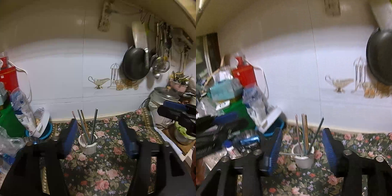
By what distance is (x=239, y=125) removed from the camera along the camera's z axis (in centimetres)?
15.6

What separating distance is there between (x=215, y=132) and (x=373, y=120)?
60.9cm

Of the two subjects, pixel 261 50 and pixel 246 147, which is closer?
pixel 246 147

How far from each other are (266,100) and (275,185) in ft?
1.769

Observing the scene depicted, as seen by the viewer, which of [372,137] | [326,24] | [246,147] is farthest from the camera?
[246,147]

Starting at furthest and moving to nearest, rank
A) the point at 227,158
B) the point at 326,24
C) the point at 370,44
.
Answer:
the point at 326,24, the point at 370,44, the point at 227,158

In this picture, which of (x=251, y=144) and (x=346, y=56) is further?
(x=251, y=144)

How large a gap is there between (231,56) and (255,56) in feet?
0.983

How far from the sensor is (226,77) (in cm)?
59.0

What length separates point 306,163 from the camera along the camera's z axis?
401mm

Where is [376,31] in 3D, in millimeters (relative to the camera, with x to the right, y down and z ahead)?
(278, -236, 255)

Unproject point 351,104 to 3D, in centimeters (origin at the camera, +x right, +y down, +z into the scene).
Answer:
(27.6, 2.9, 48.2)

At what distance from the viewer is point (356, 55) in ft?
1.261

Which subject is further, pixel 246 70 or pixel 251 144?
pixel 246 70

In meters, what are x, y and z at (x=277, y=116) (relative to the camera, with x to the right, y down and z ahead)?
(-0.090, 0.101, 0.595)

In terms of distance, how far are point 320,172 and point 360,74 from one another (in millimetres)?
455

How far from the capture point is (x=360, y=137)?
489 mm

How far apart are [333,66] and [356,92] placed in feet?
0.519

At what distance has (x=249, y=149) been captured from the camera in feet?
1.665

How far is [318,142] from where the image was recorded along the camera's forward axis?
21.77 inches

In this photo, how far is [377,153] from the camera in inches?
14.93

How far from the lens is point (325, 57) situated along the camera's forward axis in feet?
1.495

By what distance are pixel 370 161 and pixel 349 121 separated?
52.8 cm
